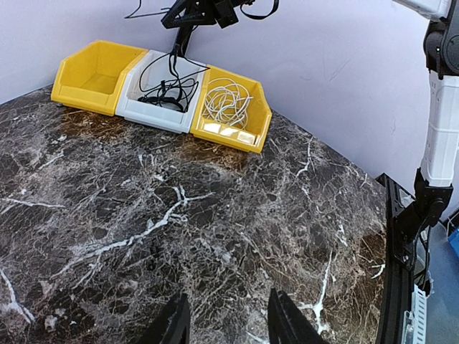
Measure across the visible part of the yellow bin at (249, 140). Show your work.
Actual size ≈ 11.9 cm
Opposite edges: (198, 99), (270, 121)
Size in the image = √((270 − 198)² + (121 − 99)²) = 75 px
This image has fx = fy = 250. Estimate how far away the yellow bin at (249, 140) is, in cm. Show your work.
Distance = focal length × actual size / size in the image = 250 × 11.9 / 75 = 39.7 cm
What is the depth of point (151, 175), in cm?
32.2
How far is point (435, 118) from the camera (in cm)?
27.7
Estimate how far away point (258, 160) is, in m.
0.43
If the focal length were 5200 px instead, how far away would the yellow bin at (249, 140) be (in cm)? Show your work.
Distance = focal length × actual size / size in the image = 5200 × 11.9 / 75 = 825.1 cm
